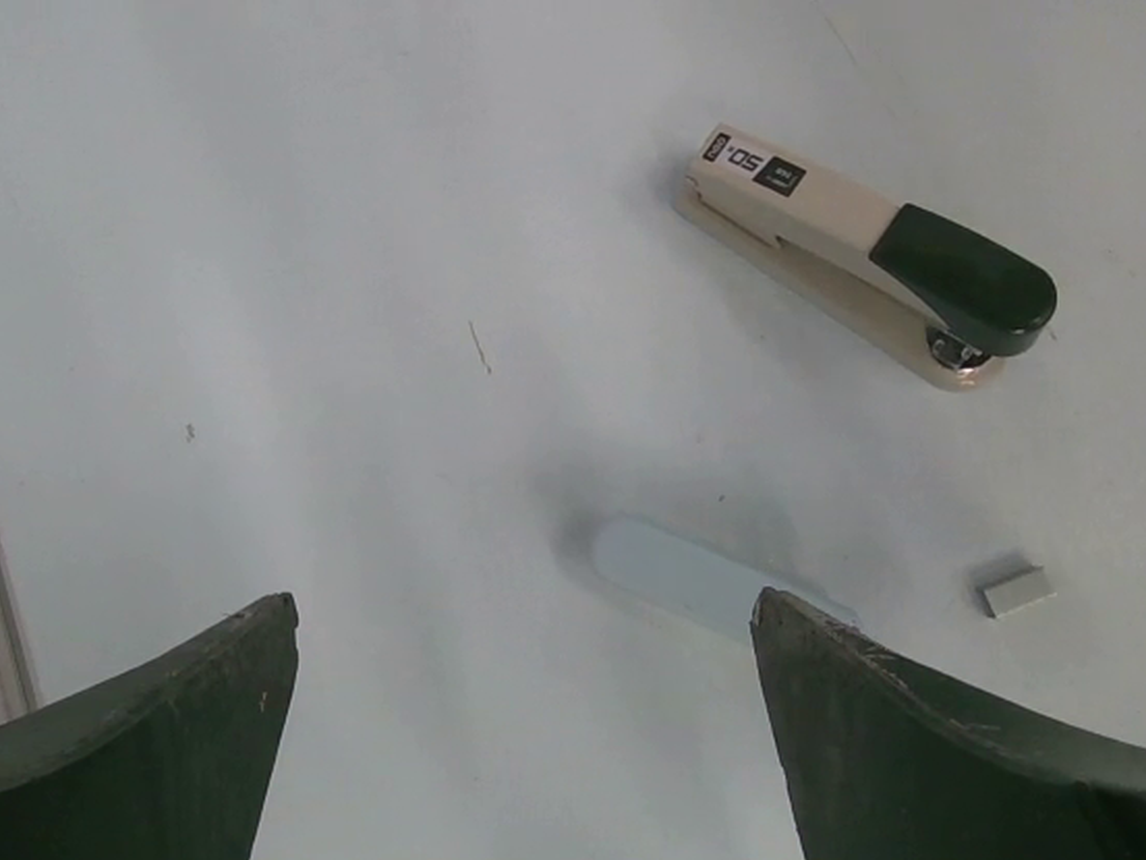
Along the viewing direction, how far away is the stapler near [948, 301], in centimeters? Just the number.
28.3
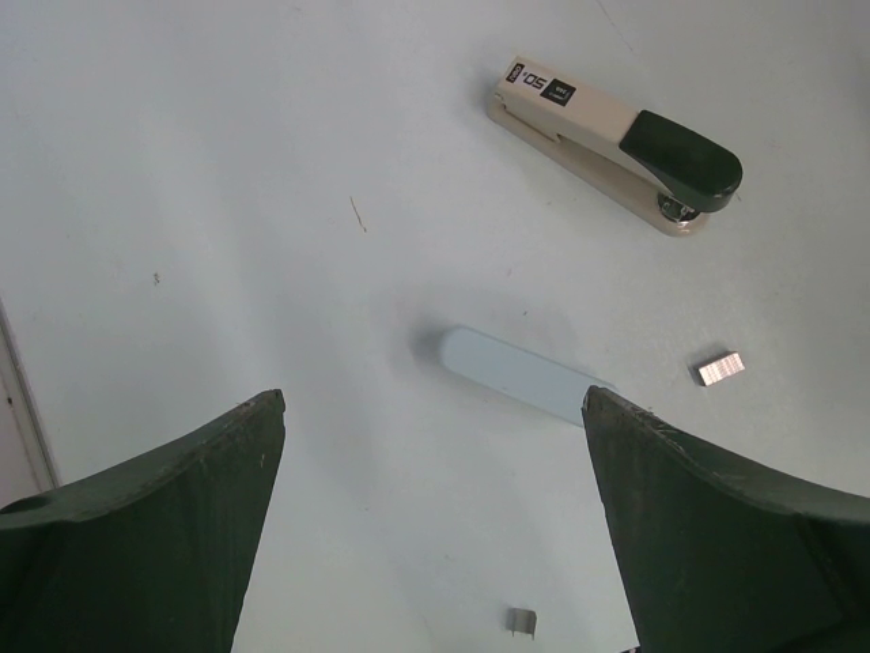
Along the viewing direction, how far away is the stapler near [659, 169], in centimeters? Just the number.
27.9
